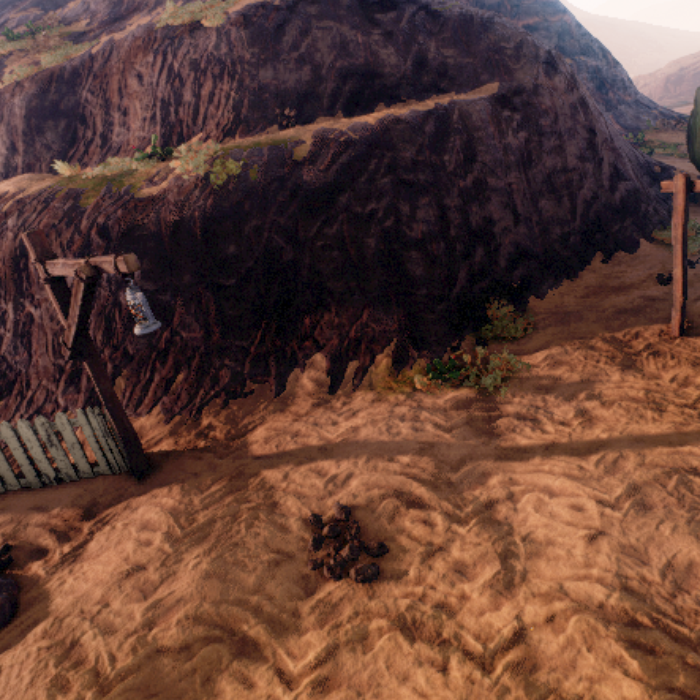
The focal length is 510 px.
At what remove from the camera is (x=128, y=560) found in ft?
16.6

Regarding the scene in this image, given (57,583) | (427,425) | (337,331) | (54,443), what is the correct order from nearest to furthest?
(57,583), (427,425), (54,443), (337,331)

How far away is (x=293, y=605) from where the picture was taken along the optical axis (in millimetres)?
4291

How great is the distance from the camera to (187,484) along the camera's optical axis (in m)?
6.01

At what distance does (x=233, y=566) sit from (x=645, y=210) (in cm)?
1198

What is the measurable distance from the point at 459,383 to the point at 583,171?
724 cm

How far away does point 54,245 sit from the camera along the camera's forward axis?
888 centimetres

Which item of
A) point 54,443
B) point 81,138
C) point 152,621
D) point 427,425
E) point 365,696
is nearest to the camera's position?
point 365,696

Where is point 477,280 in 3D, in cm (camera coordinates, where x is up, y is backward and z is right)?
(124, -891, 230)

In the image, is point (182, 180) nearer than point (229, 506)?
No

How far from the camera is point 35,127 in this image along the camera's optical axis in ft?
45.8

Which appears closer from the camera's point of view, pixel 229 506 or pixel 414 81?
pixel 229 506

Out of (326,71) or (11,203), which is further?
(326,71)

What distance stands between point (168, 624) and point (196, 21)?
13.9m

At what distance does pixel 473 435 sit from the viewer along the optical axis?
593 centimetres

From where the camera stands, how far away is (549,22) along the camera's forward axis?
27.2 m

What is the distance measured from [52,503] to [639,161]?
51.3 ft

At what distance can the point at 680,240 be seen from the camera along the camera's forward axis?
6.57 meters

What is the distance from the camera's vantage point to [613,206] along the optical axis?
37.0 ft

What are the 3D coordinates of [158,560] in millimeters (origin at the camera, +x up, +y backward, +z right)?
(-2016, -4961, -1820)

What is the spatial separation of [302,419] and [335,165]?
472cm

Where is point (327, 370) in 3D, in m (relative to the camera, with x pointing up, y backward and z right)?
(-0.31, -7.58, -0.31)

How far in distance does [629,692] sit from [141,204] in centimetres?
915
